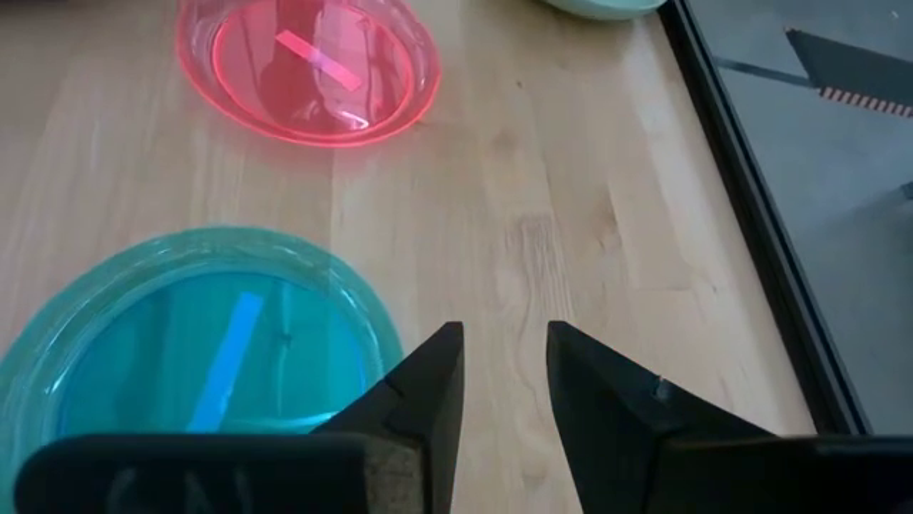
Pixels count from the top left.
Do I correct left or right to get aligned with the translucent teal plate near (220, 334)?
left
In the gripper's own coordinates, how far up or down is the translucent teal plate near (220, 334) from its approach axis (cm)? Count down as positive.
5.1
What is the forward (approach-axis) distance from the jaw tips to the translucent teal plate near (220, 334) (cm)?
9.2
